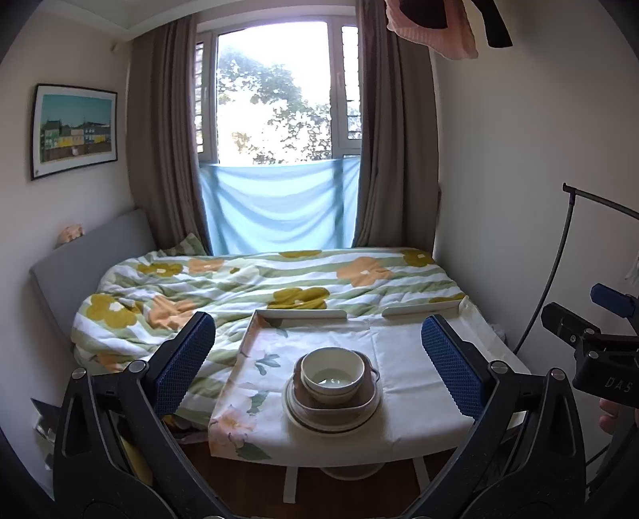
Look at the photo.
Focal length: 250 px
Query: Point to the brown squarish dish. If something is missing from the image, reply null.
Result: <336, 407>
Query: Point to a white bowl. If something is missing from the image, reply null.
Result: <332, 373>
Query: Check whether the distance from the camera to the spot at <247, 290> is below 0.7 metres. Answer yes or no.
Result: No
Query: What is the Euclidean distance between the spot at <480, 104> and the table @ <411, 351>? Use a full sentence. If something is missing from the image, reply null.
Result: A string stretched from the spot at <480, 104> to the table @ <411, 351> would measure 1.139 metres.
